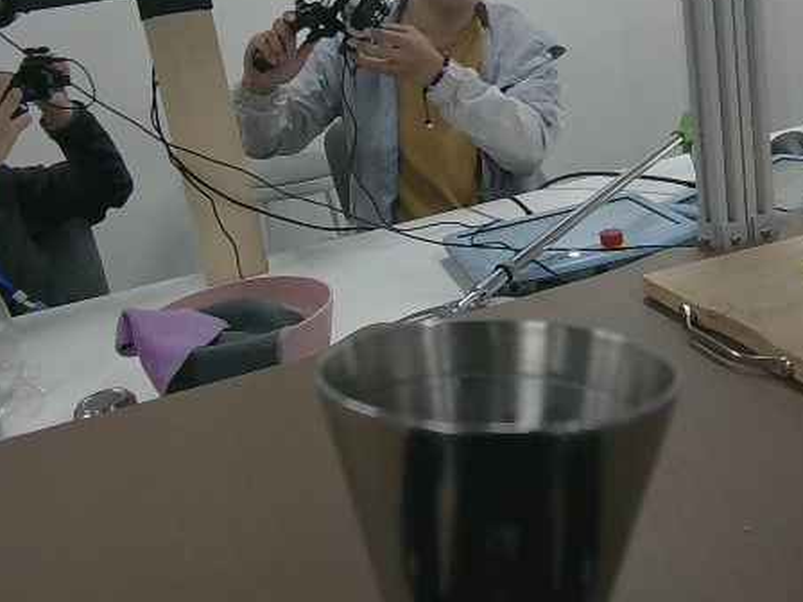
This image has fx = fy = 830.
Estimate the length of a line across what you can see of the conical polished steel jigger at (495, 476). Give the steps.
Physical span ≈ 7.7 cm
Opposite edges: (346, 476), (647, 476)
Apparent span = 647 - 346 = 301 px
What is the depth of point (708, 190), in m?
0.731
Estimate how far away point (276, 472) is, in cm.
50.3
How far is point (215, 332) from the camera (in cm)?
77.1
